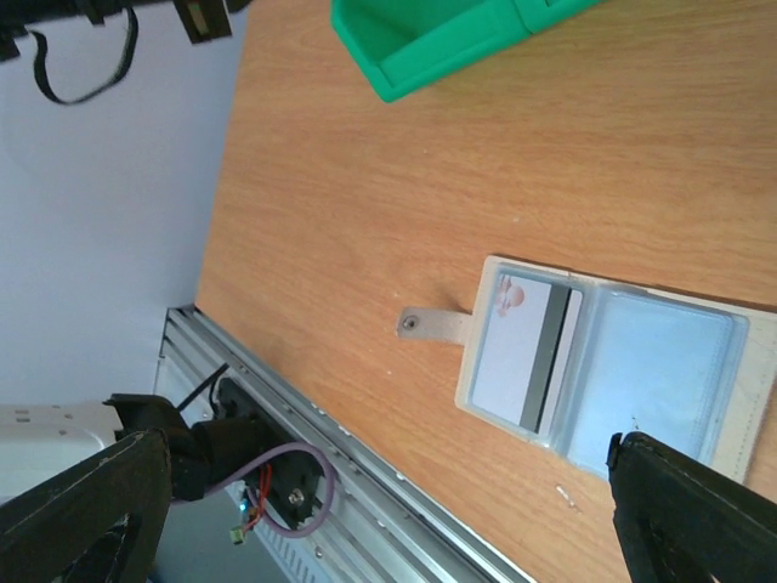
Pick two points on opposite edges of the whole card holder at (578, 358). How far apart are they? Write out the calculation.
Physical size ≈ 18.8 cm
Edges: (401, 336), (764, 411)
Size in the image = √((764 - 401)² + (411 - 336)²) = 371 px
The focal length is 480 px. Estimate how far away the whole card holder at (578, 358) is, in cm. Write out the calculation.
Distance = focal length · physical size / size in the image = 480 · 18.8 / 371 = 24.3 cm
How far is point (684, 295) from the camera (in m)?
0.228
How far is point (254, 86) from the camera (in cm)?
56.6
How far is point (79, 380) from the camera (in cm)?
66.6
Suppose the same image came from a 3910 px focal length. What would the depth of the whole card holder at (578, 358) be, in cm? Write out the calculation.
Distance = focal length · physical size / size in the image = 3910 · 18.8 / 371 = 198.1 cm
